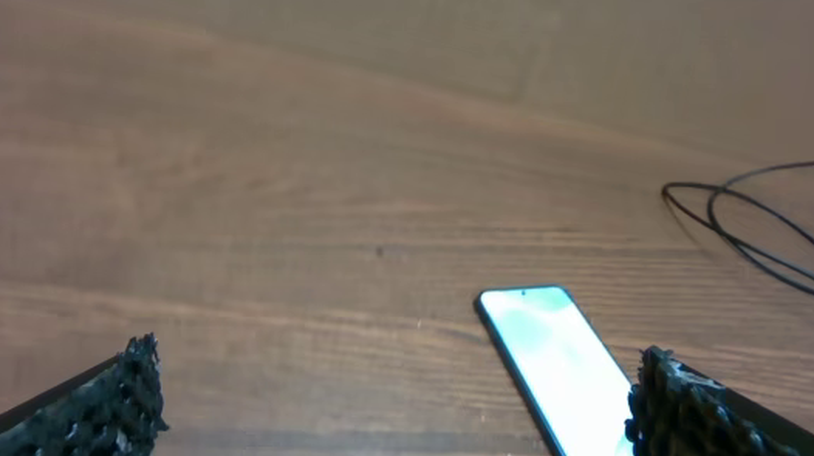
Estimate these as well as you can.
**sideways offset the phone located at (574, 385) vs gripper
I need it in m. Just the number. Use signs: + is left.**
-0.099

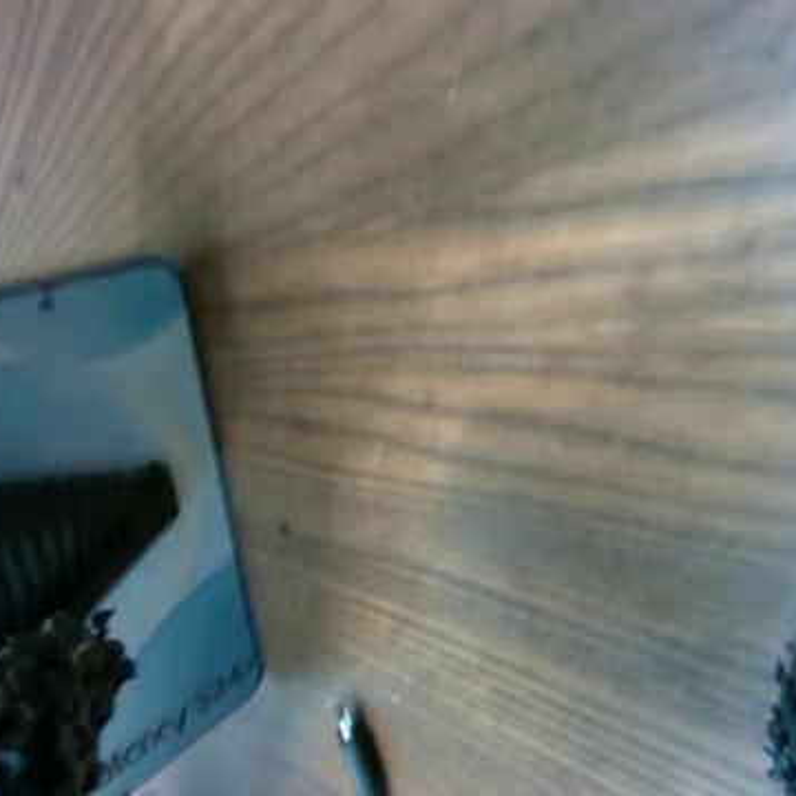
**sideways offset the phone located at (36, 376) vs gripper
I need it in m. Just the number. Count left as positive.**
0.100

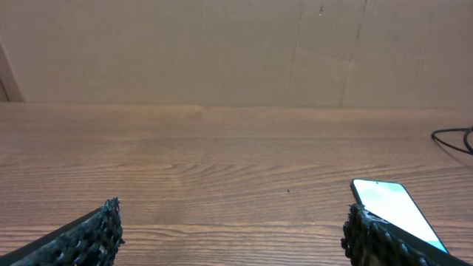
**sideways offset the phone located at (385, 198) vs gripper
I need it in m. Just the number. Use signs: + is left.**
-0.207

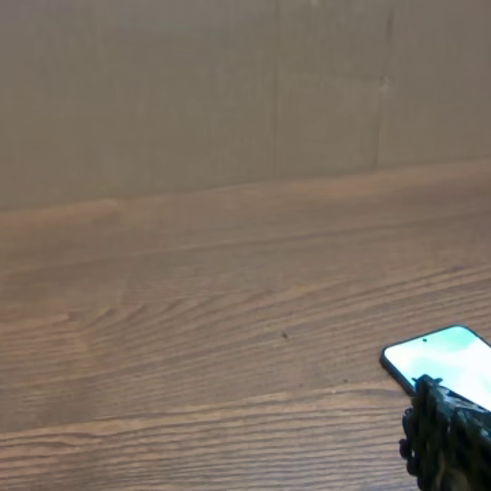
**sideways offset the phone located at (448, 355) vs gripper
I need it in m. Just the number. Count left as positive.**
-0.170

